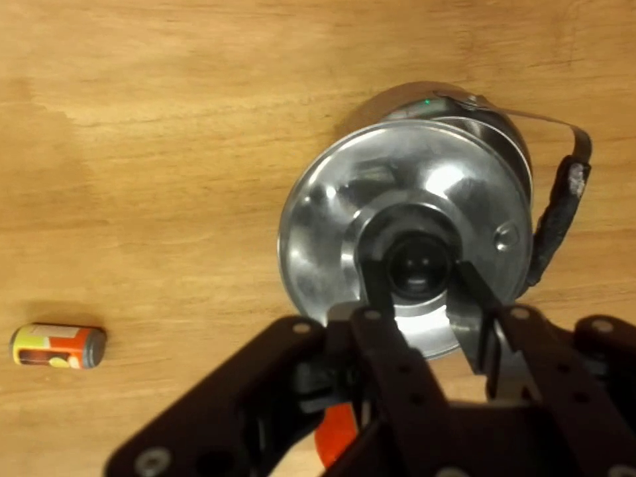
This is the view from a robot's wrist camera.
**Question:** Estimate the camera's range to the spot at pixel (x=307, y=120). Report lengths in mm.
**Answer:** About 303 millimeters

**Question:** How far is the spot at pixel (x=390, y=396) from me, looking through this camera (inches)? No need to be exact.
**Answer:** About 3 inches

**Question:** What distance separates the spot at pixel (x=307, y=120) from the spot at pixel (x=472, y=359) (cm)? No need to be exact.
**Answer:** About 20 centimeters

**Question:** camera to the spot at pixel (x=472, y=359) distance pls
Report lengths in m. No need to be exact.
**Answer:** About 0.15 meters

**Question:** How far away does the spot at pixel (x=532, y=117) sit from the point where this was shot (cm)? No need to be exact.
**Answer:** About 30 centimeters

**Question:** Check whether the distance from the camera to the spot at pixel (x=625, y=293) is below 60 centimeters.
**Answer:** Yep

